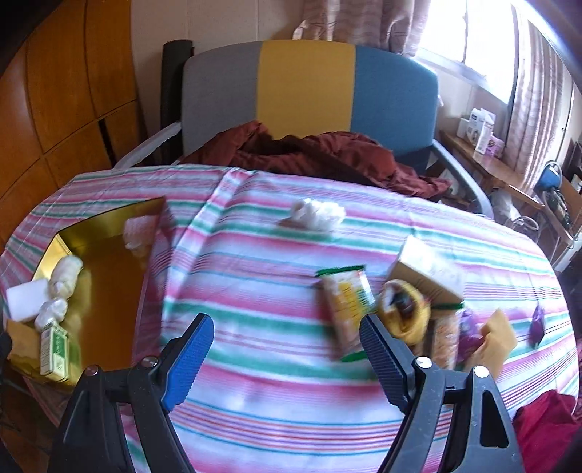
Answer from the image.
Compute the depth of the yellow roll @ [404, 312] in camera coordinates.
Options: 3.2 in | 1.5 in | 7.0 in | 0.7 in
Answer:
7.0 in
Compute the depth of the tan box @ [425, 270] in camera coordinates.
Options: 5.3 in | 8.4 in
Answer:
8.4 in
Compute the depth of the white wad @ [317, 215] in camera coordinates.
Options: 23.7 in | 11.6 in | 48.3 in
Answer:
11.6 in
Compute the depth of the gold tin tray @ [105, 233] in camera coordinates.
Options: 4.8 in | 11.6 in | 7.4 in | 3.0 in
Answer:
11.6 in
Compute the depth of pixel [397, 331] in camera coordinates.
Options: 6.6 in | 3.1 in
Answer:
6.6 in
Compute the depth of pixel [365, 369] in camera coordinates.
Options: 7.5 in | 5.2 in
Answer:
7.5 in
